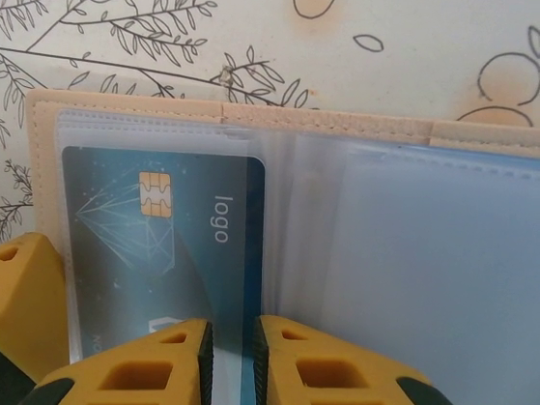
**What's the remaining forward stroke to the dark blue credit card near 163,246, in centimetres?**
About 1.1 cm.

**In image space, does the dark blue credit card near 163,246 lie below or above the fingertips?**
Above.

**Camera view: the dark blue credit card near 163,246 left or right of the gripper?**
Left.

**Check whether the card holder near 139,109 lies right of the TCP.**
No.

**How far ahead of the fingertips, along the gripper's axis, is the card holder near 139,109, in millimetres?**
About 26 mm.

